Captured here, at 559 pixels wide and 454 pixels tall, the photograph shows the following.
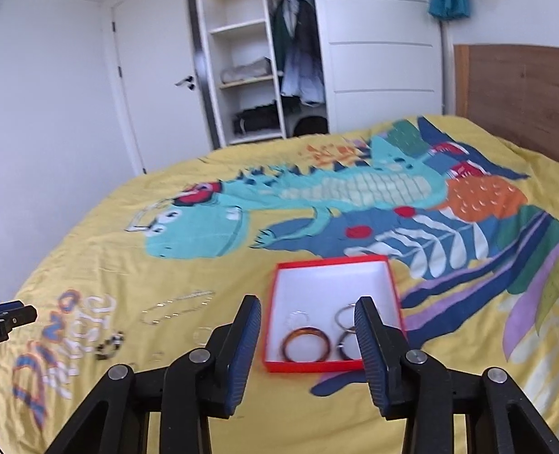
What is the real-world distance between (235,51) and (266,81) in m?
0.38

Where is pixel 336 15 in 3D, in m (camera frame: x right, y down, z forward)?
(0.285, -1.196, 1.217)

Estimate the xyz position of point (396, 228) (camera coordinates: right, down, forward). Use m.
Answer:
(0.266, 0.002, 0.599)

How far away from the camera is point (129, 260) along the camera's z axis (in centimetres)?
69.2

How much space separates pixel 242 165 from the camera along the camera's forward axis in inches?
44.15

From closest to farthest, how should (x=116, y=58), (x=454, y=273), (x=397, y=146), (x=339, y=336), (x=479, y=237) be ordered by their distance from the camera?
(x=339, y=336), (x=454, y=273), (x=479, y=237), (x=397, y=146), (x=116, y=58)

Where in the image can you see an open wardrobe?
(265, 59)

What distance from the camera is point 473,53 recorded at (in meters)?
0.92

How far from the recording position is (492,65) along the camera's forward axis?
2.645 ft

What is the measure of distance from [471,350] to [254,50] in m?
2.20

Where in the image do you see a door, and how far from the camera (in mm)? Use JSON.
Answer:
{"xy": [152, 73], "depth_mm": 1895}

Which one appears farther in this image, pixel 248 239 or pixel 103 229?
pixel 103 229

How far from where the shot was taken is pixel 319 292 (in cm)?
48.9

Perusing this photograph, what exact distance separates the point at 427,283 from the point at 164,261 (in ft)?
1.95

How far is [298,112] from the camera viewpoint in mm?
1715

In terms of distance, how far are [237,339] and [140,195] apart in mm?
1212

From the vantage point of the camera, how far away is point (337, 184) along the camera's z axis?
836 mm

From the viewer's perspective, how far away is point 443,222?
1.883 feet

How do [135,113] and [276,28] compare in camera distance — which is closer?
[276,28]
